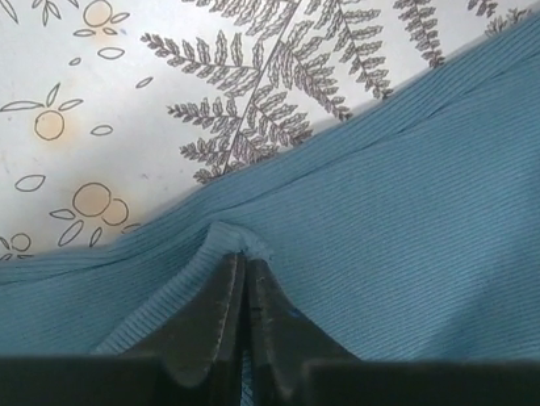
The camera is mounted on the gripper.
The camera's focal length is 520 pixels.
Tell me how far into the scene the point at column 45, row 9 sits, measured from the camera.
13.8 centimeters
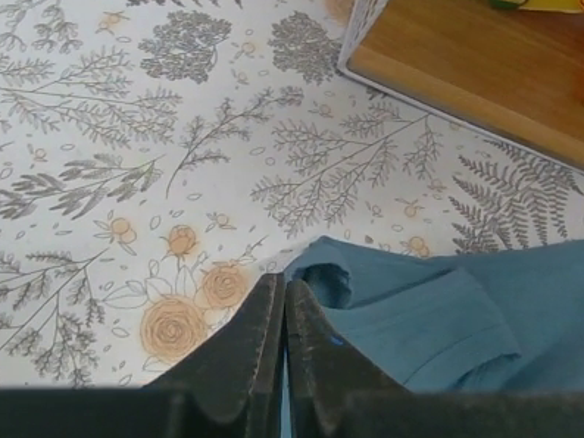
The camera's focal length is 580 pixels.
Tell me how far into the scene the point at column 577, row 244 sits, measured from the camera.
44.5 centimeters
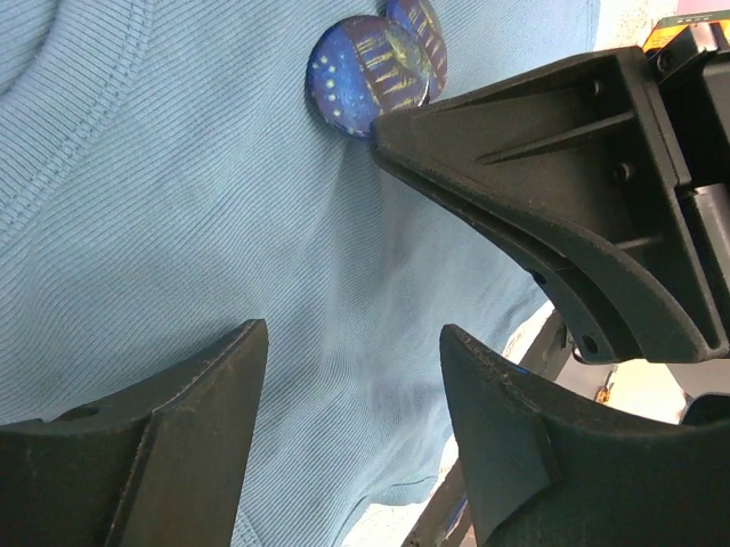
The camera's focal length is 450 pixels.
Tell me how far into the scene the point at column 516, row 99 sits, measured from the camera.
14.9 centimeters
